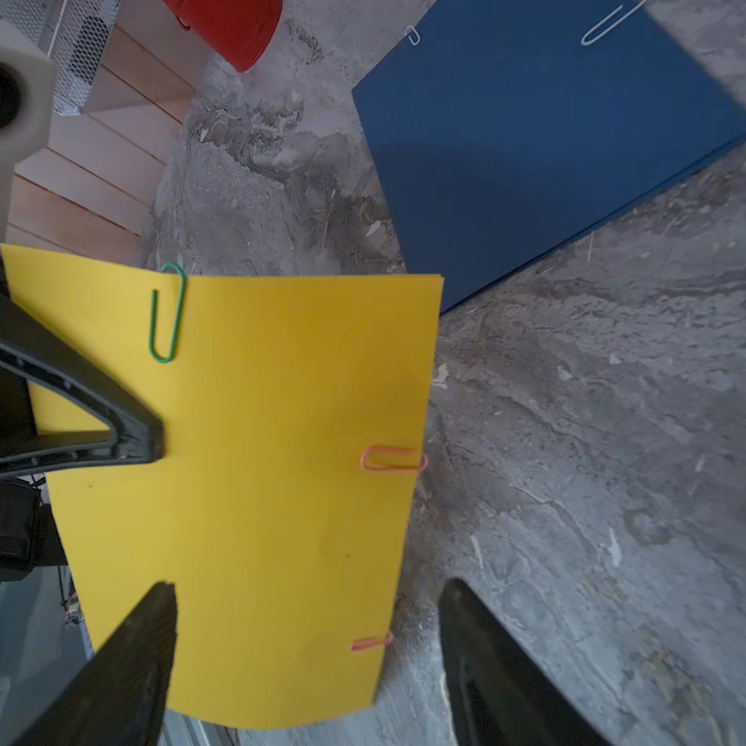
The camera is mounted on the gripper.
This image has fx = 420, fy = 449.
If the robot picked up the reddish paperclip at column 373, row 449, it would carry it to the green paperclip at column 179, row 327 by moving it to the left in the frame.
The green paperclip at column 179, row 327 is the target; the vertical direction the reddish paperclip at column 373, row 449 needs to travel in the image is up.
